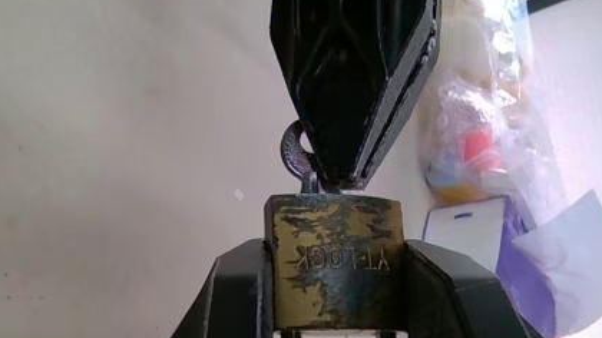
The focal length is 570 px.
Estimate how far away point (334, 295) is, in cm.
9.3
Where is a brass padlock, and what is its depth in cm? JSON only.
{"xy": [336, 242], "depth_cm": 9.5}
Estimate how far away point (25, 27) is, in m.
0.173
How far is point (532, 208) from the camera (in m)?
0.397
